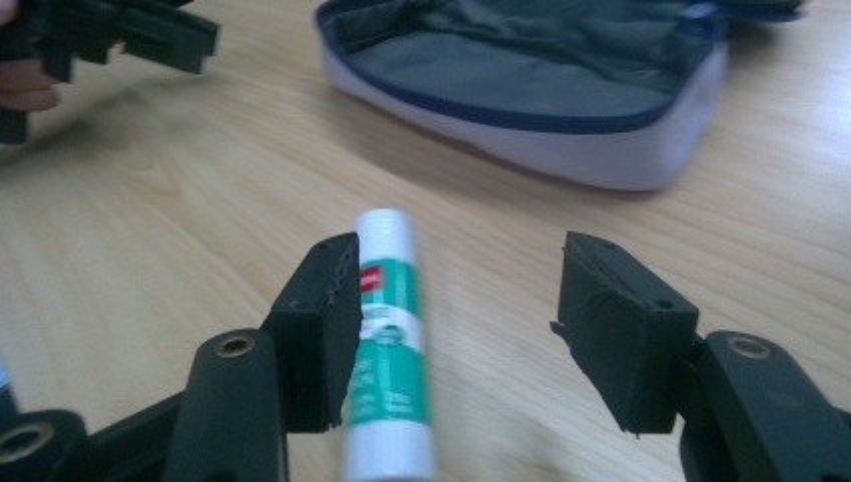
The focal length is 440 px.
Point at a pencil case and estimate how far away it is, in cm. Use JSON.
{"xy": [571, 85], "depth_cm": 24.0}
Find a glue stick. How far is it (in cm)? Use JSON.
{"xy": [388, 430], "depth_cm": 11.7}
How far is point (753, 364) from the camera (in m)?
0.061
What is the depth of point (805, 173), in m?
0.186
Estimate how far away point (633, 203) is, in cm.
18.9
